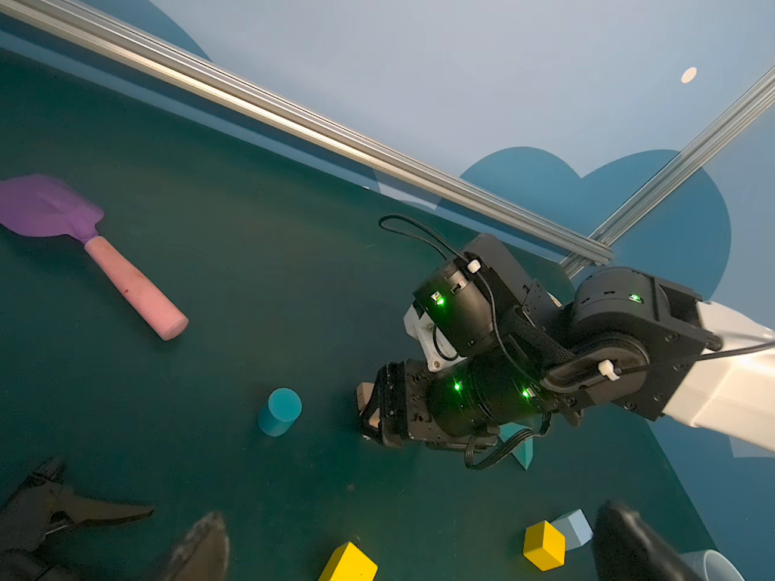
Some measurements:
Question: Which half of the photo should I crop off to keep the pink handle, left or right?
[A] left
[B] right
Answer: [B] right

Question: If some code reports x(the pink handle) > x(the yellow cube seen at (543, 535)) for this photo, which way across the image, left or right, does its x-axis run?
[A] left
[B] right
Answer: [A] left

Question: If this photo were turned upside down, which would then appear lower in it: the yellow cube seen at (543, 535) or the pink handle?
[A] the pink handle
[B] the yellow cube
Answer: [A] the pink handle

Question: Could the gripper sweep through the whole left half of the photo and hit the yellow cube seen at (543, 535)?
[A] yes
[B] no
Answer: [B] no

